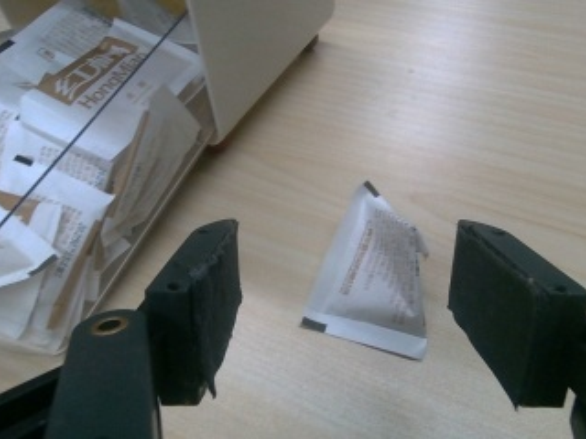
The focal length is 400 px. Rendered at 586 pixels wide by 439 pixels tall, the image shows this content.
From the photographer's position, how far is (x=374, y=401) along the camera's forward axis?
140mm

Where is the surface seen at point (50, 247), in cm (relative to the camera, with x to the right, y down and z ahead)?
(-8.3, 1.0, 14.0)

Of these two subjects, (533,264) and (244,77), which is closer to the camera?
(533,264)

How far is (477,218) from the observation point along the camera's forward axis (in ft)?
0.62

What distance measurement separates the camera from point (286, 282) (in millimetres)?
172

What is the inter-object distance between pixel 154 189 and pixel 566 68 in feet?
0.92

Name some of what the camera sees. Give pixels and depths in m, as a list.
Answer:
- small white sachet (374,269): 0.161 m
- box (260,46): 0.207 m

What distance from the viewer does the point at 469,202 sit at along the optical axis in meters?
0.19

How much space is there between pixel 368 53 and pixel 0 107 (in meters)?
0.22

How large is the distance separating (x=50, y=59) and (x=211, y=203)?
0.319 feet

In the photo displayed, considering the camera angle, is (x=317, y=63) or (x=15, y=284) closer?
(x=15, y=284)

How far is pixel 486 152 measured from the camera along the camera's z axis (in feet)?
0.71

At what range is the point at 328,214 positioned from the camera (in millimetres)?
194

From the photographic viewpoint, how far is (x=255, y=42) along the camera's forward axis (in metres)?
0.20

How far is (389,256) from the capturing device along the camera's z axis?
16.1cm

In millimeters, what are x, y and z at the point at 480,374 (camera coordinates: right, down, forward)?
(69, 57, 143)

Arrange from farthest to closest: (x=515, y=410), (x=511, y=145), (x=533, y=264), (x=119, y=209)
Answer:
1. (x=511, y=145)
2. (x=119, y=209)
3. (x=515, y=410)
4. (x=533, y=264)

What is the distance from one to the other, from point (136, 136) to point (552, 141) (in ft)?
0.71
